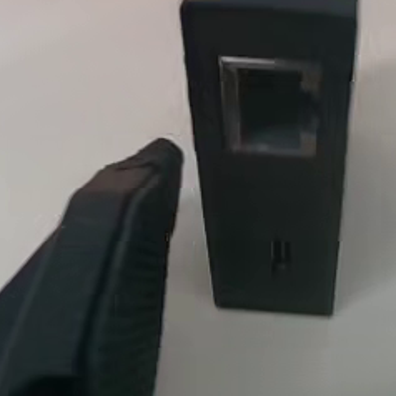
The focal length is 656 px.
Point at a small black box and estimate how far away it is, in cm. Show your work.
Position in the image: (275, 67)
Edge pixels: (188, 78), (351, 87)
Span in pixels = sqrt((351 - 188)^2 + (87 - 78)^2) = 163 px
True span: about 2.0 cm
Depth = focal length * true span / span in pixels = 656 * 2.0 / 163 = 8.0 cm
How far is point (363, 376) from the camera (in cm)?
9.5
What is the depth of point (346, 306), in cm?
10.4
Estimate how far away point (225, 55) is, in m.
0.078
